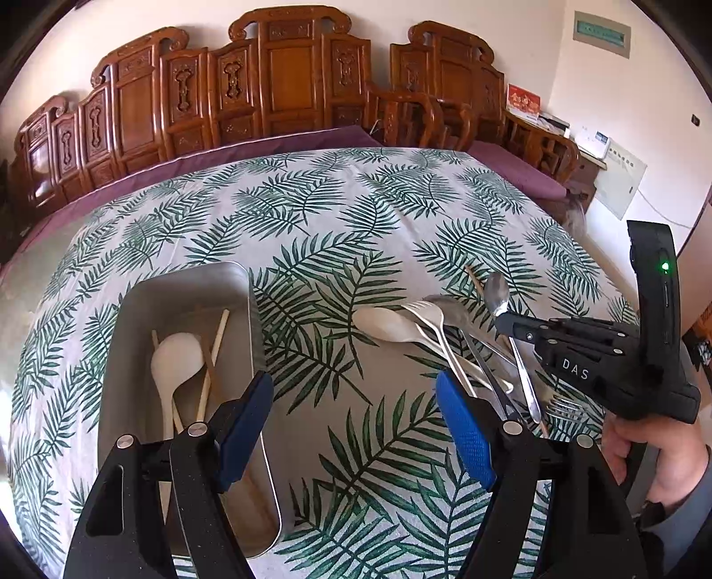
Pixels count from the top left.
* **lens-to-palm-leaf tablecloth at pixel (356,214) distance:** 35.2 centimeters
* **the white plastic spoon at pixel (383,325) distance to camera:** 22.4 centimeters
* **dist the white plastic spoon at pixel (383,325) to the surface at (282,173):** 36.2 centimeters
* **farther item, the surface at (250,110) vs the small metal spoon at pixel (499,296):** the surface at (250,110)
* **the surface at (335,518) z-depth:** 13.6 centimeters
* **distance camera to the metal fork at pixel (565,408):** 18.7 centimeters
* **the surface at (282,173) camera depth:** 43.6 centimeters
